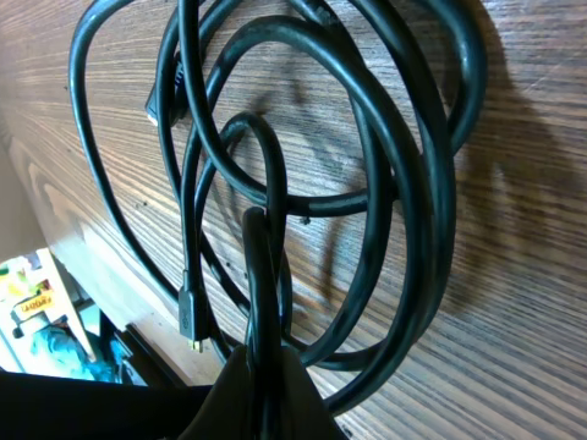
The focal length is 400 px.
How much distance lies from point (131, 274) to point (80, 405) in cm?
28.2

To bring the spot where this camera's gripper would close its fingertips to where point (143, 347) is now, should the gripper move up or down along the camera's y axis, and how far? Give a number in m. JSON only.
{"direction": "down", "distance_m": 0.103}

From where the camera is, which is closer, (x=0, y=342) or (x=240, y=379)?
(x=240, y=379)

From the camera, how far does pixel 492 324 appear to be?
108 millimetres

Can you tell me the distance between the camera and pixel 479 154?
0.092 m

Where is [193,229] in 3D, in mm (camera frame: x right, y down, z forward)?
(-43, 4, 169)

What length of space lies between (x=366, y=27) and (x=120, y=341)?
0.438 metres

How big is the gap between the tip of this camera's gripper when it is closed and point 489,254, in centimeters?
6.1

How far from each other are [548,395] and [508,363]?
0.011 meters

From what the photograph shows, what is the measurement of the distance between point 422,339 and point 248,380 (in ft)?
0.243

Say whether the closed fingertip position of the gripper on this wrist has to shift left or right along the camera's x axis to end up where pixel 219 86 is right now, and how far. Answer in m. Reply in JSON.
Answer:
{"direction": "left", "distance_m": 0.018}

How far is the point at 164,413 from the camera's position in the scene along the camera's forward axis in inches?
3.84

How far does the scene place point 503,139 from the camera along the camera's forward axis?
88 mm

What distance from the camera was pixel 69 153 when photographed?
1.132 ft

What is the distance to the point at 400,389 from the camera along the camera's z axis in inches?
5.72

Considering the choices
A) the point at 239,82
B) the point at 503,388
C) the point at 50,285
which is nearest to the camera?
the point at 503,388

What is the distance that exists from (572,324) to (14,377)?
0.429ft

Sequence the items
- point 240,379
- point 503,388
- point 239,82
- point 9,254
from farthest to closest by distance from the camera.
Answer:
point 9,254, point 239,82, point 503,388, point 240,379

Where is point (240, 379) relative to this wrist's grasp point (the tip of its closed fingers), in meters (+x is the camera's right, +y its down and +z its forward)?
(-0.003, -0.005, -0.022)

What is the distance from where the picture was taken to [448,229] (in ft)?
0.302

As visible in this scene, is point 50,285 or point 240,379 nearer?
point 240,379

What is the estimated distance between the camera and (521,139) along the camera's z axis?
85mm

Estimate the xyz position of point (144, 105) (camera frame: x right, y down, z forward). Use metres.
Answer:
(-0.076, -0.058, 0.197)

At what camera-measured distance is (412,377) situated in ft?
0.455

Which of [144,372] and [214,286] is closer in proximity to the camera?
[214,286]

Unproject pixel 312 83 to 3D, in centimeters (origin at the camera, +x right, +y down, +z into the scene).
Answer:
(0.5, -4.0, 11.8)

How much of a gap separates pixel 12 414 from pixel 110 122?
0.198m
